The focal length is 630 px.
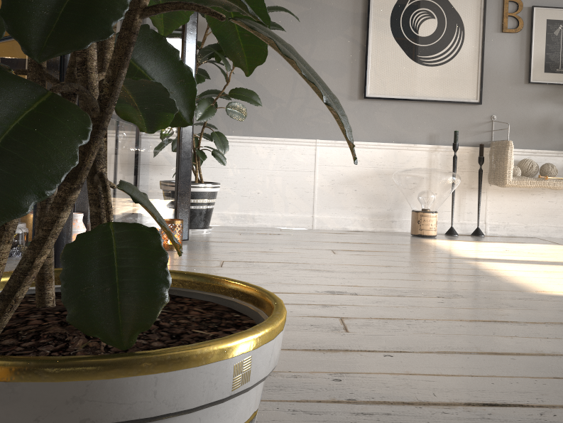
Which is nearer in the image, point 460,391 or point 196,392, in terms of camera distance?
point 196,392

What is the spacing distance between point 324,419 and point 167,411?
69 centimetres

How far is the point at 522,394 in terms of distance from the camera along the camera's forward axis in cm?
124

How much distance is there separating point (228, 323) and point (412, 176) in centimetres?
331

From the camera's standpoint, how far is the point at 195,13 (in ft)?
10.4

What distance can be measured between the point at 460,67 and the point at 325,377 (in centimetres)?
336

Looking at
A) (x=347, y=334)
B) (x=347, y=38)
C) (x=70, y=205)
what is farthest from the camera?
(x=347, y=38)

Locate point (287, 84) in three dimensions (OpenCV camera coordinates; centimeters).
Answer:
(4, -85, 416)

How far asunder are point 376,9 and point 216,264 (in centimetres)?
235

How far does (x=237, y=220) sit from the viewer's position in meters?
4.20

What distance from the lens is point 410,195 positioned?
391cm

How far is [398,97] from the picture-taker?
4174 millimetres

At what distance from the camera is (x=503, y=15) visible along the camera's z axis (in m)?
4.17

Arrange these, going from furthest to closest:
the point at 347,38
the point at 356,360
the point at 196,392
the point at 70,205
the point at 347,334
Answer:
1. the point at 347,38
2. the point at 347,334
3. the point at 356,360
4. the point at 70,205
5. the point at 196,392

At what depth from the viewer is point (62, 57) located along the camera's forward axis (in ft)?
3.47

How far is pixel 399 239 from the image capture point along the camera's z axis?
12.4 feet

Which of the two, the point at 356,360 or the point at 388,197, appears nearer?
the point at 356,360

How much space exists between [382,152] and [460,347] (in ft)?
9.17

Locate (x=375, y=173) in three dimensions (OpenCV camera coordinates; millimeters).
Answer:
(639, -260, 4229)

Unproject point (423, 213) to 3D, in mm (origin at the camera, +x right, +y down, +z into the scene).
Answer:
(890, 13, 3927)

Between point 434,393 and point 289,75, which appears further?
point 289,75

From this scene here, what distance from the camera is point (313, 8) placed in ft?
13.5

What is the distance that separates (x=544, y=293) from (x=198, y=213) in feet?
6.53
